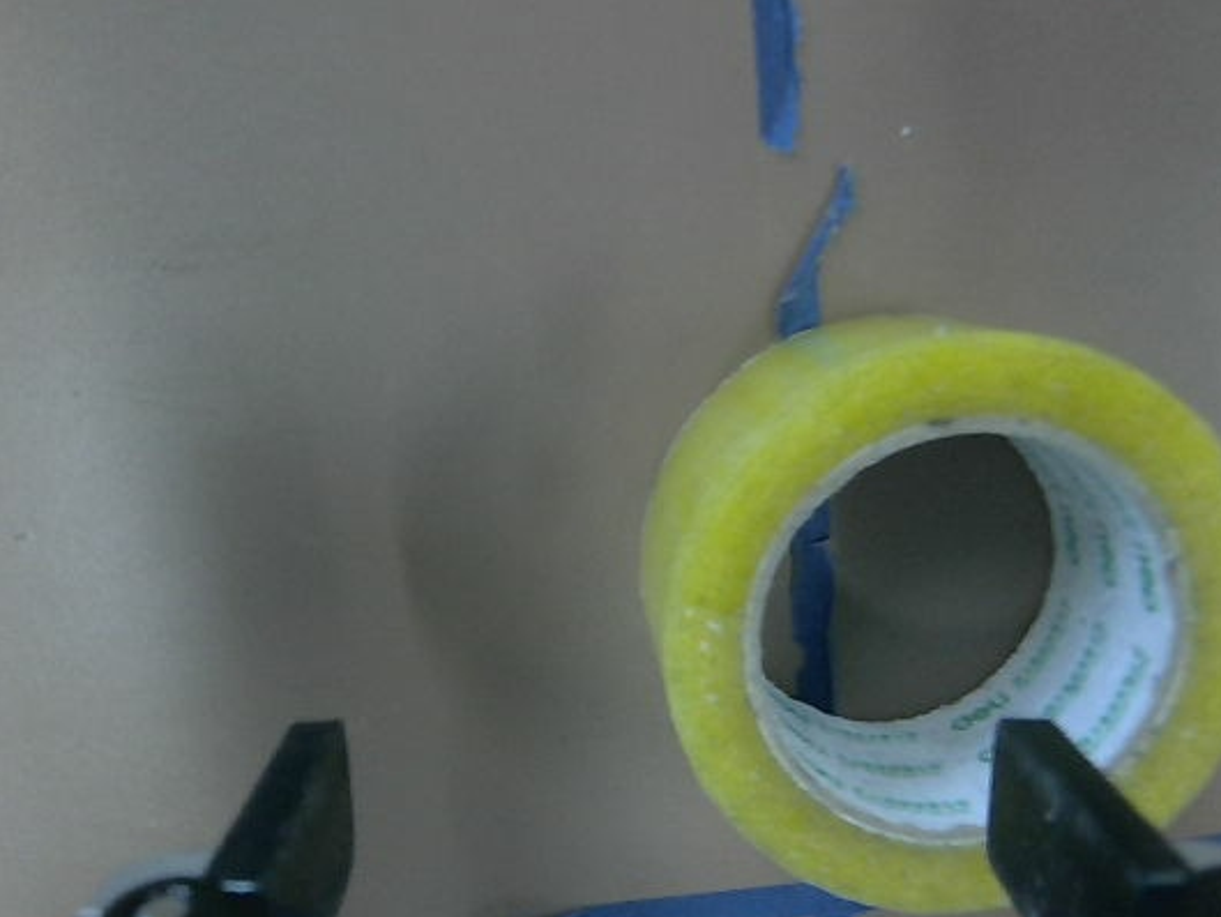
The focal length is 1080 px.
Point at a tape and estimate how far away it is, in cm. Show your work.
Position in the image: (1141, 646)
Edges: (903, 909), (994, 329)
Apparent size = √((994 - 903)² + (909 - 329)²) = 587 px
Real size ≈ 11.2 cm
Distance from the camera = focal length × real size / apparent size = 1080 × 11.2 / 587 = 20.6 cm
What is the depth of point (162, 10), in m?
0.211
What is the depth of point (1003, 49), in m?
0.217
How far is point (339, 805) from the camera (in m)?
0.141
